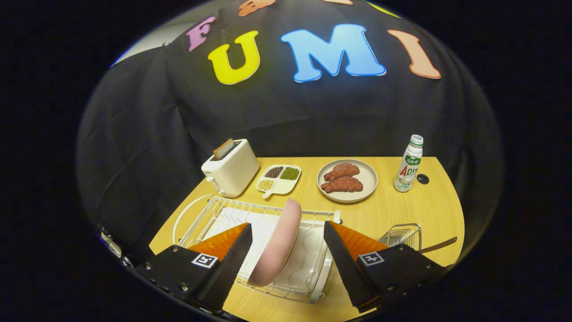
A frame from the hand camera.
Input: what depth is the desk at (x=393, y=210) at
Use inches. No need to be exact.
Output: roughly 12in
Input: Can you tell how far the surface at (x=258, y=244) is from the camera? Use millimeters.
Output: roughly 325mm
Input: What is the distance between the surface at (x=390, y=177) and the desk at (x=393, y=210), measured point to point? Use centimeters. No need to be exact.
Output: roughly 15cm
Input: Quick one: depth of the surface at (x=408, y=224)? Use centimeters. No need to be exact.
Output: roughly 20cm
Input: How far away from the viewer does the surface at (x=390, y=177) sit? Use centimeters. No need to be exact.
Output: roughly 42cm
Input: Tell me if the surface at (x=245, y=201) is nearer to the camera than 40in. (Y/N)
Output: Y
